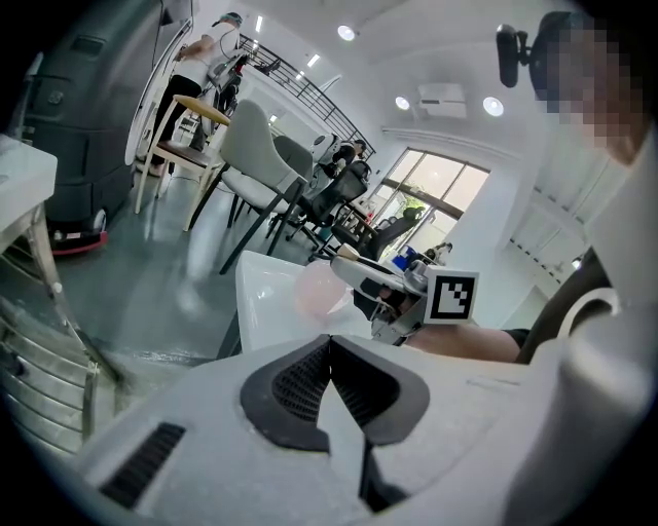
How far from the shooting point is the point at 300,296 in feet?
0.76

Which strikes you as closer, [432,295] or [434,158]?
[432,295]

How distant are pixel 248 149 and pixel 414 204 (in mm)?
5380

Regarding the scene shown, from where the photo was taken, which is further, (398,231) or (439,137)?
(439,137)

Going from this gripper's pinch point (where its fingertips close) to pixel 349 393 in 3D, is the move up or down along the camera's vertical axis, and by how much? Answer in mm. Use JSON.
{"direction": "down", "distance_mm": 32}

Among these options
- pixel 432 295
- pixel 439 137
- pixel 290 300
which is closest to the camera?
pixel 432 295

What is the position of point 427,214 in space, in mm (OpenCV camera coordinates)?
(3050, -1388, 4237)

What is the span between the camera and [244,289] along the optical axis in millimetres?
174

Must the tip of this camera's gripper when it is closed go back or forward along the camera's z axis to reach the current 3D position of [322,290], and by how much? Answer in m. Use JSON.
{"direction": "forward", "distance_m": 0.121}

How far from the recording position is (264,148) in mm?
497

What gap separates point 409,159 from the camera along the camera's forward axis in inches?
198.46

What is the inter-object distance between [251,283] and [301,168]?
1.08m

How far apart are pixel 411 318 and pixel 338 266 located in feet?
0.38

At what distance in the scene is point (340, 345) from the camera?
0.09 m

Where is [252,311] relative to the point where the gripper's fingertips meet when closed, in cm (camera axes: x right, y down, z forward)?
(-9.4, 0.6, 4.9)

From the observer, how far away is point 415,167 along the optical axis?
4.81m

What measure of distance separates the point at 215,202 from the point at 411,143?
276.07 inches

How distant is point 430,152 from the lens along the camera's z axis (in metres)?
4.49

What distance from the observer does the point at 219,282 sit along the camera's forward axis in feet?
2.27

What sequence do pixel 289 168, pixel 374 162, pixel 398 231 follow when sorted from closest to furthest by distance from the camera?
pixel 289 168
pixel 398 231
pixel 374 162

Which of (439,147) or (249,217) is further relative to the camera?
(439,147)

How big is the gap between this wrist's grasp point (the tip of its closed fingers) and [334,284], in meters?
0.12

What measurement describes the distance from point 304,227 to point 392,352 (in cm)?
189.3

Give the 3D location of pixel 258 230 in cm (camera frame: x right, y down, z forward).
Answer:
(-66.6, -26.9, 138.7)

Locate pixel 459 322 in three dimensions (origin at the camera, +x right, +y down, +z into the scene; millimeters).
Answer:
(154, 75, 143)

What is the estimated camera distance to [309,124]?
4392mm

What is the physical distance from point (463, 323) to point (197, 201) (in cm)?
113.7
